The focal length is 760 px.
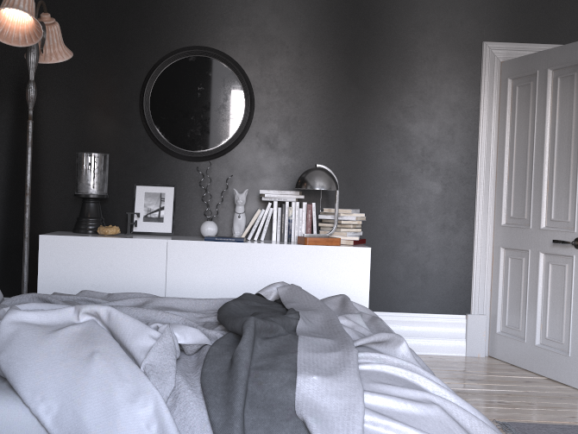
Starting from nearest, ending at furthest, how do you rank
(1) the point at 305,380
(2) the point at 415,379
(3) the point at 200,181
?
(1) the point at 305,380 → (2) the point at 415,379 → (3) the point at 200,181

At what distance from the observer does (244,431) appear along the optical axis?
7.29 feet

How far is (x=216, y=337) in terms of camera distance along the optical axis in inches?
112

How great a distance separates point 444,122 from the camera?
20.5 ft

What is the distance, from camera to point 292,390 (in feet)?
7.72

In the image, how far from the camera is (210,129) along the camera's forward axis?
6096 millimetres

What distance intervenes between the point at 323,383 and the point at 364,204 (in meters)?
3.94

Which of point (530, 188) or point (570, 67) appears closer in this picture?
point (570, 67)

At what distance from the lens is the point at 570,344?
5.38 meters

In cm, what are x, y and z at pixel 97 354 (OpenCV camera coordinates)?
(-61, 44, 243)

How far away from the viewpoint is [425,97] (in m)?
6.23

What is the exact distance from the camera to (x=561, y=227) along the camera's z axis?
553 centimetres

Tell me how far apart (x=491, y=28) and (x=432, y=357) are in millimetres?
2672

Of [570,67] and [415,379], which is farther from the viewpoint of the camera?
[570,67]

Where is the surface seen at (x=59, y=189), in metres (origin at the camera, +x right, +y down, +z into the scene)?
(-1.85, -0.22, 6.07)

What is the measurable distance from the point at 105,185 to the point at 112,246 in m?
0.64

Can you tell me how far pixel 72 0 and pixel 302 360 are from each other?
4.53 meters

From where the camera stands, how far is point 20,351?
2438mm

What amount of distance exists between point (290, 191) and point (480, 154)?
5.26 feet

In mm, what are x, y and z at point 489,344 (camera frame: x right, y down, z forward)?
(1614, 1030, 6297)

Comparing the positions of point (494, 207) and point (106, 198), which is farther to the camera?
point (494, 207)

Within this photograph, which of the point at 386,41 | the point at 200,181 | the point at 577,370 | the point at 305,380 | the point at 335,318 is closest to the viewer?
the point at 305,380

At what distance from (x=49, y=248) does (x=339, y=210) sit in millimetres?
2153
